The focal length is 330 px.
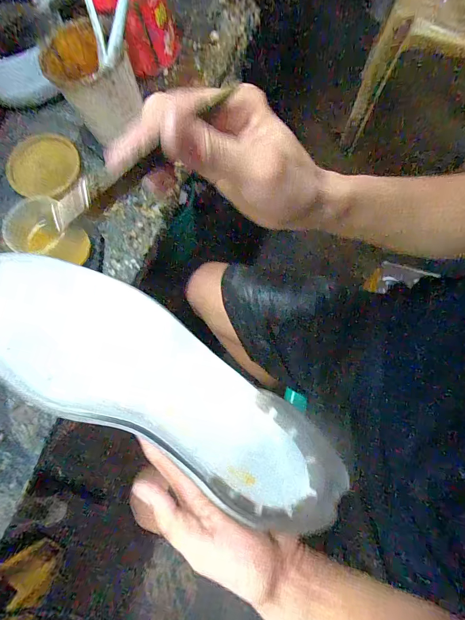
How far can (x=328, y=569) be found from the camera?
0.258 metres

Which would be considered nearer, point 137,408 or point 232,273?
point 137,408

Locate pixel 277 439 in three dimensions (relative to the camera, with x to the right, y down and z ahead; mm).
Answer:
(35, 101, 258)

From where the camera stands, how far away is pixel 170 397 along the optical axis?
25.5 centimetres

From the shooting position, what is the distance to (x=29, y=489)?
0.336 meters

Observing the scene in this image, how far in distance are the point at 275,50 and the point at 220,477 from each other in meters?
0.658

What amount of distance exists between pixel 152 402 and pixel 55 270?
0.130 meters

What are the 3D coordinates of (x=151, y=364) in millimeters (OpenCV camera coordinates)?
(-65, 44, 264)

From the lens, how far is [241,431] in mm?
257

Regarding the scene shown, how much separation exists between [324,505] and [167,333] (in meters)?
0.175

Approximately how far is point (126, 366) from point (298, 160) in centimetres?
19.5

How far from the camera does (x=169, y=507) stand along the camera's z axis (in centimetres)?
23.1

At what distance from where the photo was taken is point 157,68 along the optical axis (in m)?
0.479

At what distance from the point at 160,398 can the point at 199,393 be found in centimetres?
3.0

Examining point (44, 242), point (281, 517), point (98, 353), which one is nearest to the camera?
point (281, 517)

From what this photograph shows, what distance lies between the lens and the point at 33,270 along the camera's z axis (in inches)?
10.06

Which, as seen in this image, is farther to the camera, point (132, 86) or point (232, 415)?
point (132, 86)

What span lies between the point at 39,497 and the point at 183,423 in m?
0.211

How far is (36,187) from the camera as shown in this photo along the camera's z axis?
1.558 ft

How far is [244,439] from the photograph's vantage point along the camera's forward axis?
0.255 meters

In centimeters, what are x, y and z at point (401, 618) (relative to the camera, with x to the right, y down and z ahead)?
(13.1, 24.0, 25.5)

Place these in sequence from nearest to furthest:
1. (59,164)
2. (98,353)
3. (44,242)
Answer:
(98,353), (44,242), (59,164)
